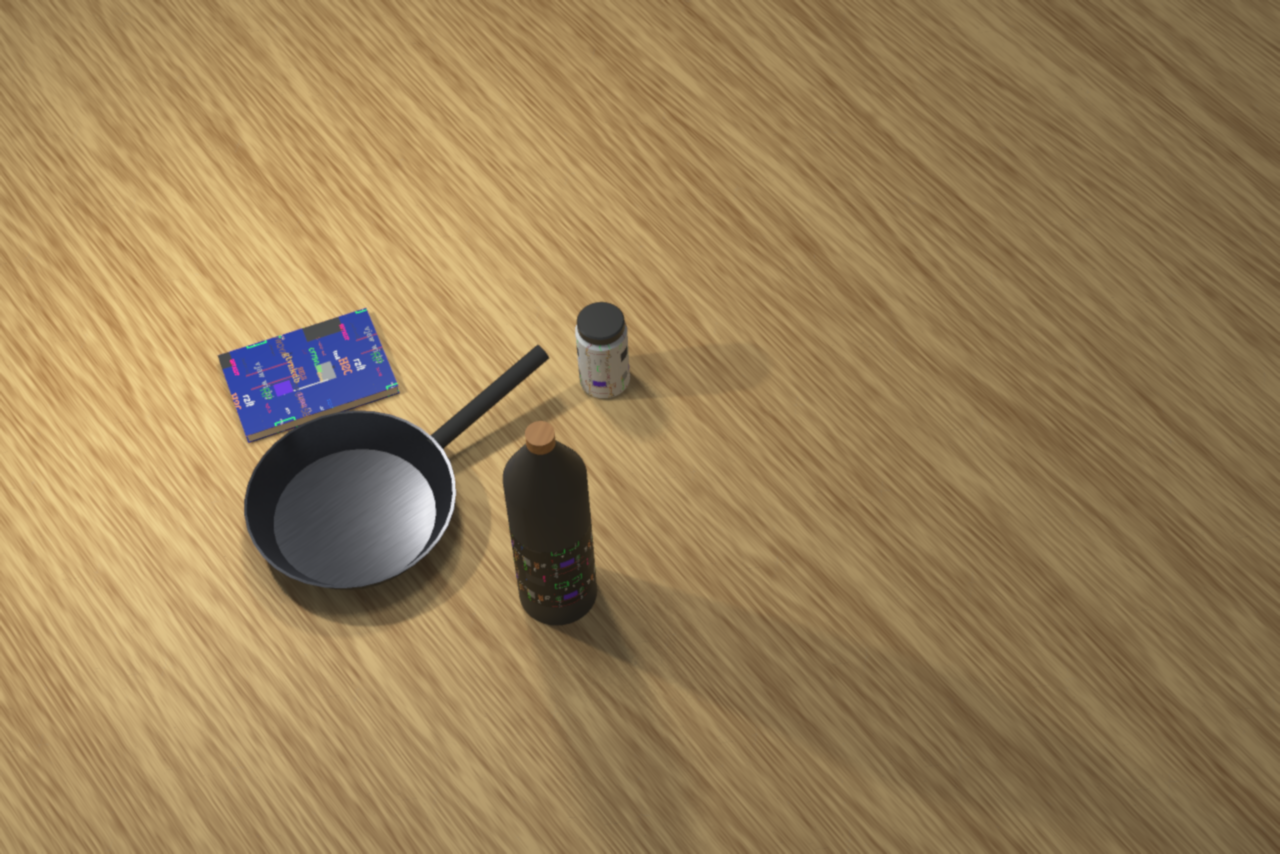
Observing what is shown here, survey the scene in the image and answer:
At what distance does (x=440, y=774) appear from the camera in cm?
229.9

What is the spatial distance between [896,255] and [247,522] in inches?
33.95

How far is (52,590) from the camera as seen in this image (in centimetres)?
244.3

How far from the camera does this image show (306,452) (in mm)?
2520

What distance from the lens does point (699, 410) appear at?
2.56m

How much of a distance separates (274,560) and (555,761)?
396mm

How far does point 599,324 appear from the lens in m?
2.49

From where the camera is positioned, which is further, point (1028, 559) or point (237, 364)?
point (237, 364)

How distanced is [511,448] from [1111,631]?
2.348 ft

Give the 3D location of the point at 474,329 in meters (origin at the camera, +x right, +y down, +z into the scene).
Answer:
(-0.202, -0.119, 2.639)

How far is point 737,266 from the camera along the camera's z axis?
2.68 m

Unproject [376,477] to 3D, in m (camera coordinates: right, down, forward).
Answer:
(-0.306, 0.059, 2.514)

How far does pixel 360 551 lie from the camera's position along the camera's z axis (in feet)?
8.06

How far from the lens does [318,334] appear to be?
103.21 inches

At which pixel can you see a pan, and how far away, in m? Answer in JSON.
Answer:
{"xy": [361, 491], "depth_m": 2.503}

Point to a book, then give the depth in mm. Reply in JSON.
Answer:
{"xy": [308, 374], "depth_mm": 2587}

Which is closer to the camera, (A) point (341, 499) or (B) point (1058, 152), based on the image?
(A) point (341, 499)

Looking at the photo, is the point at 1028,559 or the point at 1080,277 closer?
the point at 1028,559

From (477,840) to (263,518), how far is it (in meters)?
0.47
